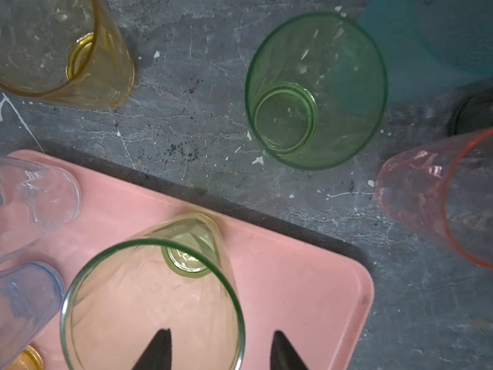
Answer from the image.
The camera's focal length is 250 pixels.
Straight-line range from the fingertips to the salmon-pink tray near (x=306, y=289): 18 cm.
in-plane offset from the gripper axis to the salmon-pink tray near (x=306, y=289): Right by 9 cm / down by 10 cm.
